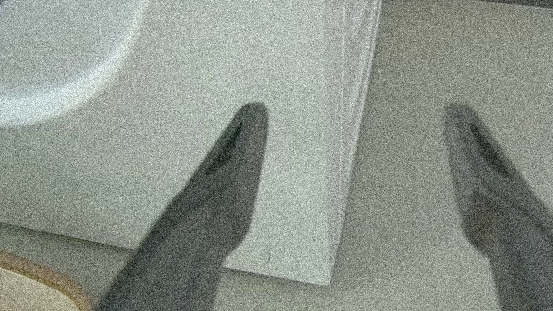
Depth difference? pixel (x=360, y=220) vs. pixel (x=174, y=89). 274 millimetres
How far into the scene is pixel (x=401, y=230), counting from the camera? 532 millimetres
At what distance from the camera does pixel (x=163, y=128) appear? 310 millimetres
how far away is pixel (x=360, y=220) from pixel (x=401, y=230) 50 millimetres
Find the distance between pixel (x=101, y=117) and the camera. 317 millimetres
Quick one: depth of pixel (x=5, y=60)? 331 millimetres
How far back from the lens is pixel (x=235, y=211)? 93 millimetres
